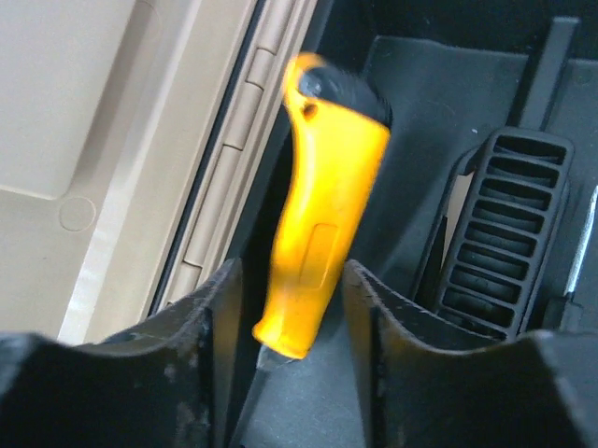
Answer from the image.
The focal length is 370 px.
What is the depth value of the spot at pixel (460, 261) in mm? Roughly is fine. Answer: approximately 124 millimetres
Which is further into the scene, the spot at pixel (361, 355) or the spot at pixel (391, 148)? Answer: the spot at pixel (391, 148)
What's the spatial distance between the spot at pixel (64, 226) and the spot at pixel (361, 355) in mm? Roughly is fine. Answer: approximately 132 millimetres
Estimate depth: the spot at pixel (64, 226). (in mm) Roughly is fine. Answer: approximately 155 millimetres
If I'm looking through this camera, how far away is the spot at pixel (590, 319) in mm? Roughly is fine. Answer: approximately 148 millimetres
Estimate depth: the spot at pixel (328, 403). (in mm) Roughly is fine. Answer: approximately 182 millimetres
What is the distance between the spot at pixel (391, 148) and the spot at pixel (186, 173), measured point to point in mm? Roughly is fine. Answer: approximately 104 millimetres
